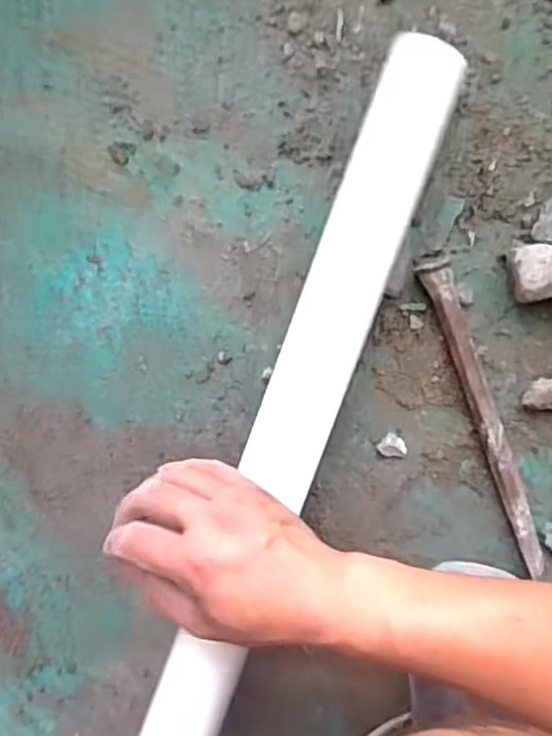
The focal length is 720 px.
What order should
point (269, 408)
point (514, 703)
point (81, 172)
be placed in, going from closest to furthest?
point (514, 703), point (269, 408), point (81, 172)

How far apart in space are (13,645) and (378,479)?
1.048 feet

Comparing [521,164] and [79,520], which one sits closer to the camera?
[521,164]

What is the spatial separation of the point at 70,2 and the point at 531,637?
1.642ft

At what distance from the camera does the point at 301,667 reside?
55.0 centimetres

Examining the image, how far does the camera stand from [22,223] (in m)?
0.530

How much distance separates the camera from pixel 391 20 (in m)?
0.496

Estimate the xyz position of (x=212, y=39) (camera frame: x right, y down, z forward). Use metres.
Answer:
(-0.044, -0.229, 0.507)

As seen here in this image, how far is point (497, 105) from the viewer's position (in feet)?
1.630

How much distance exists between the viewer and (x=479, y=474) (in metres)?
0.531

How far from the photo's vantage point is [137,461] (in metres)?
0.550

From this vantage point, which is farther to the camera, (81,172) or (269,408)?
(81,172)

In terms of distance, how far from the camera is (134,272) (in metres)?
0.530

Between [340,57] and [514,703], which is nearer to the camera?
[514,703]

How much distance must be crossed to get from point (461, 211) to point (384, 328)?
0.320 feet

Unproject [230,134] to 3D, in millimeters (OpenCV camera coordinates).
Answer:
(-32, -165, 515)

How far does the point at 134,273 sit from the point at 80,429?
0.413ft

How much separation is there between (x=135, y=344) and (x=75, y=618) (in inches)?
8.82

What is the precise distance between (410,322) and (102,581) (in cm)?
31.0

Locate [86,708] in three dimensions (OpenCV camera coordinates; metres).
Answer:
(-0.152, 0.274, 0.572)

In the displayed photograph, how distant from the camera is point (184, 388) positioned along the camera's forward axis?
538 millimetres

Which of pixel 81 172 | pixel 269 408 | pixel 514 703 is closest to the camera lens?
pixel 514 703

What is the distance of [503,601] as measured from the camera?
1.221ft
